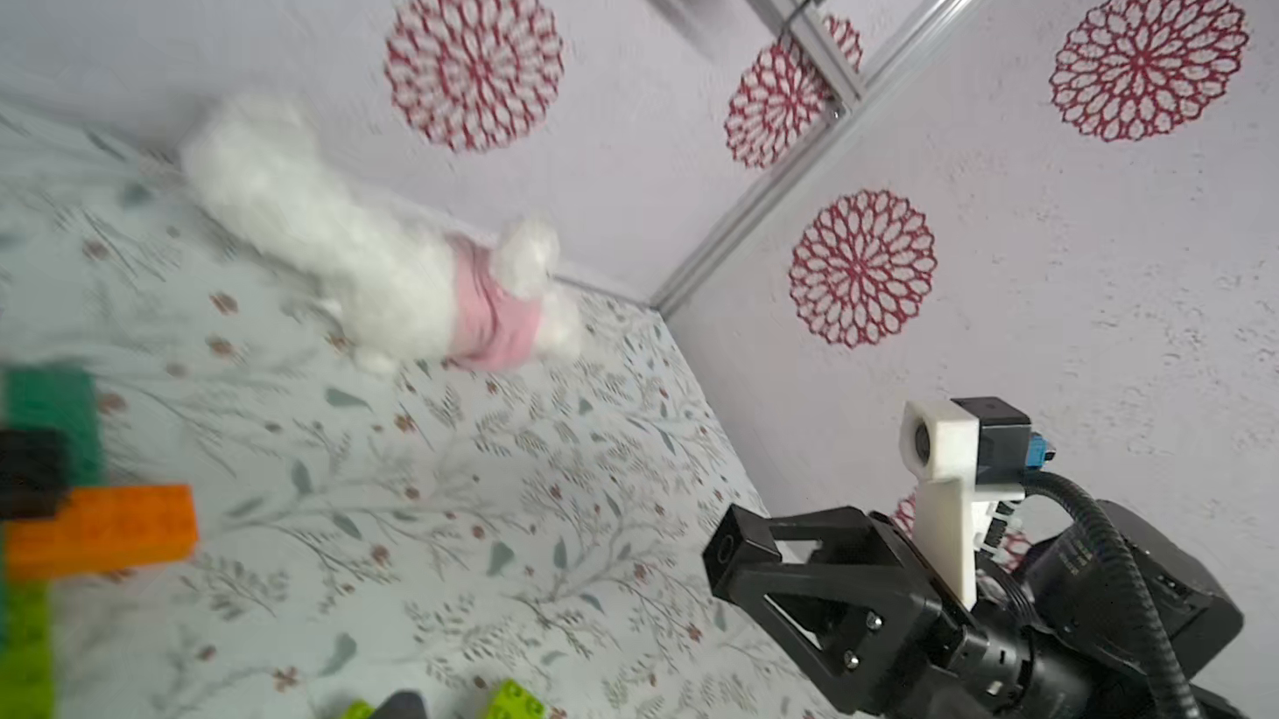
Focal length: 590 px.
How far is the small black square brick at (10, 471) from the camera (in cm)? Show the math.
Real span ≈ 3.5 cm
Edge pixels: (10, 429), (10, 519)
Apparent span = 519 - 429 = 90 px
Distance from the camera = focal length × real span / apparent span = 590 × 3.5 / 90 = 22.9 cm
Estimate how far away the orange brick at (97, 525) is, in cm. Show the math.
Real span ≈ 3.6 cm
Edge pixels: (93, 488), (104, 571)
Apparent span = √((104 - 93)² + (571 - 488)²) = 84 px
Distance from the camera = focal length × real span / apparent span = 590 × 3.6 / 84 = 25.3 cm
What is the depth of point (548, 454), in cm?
56.2
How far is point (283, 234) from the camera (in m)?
0.367
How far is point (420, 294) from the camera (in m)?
0.434
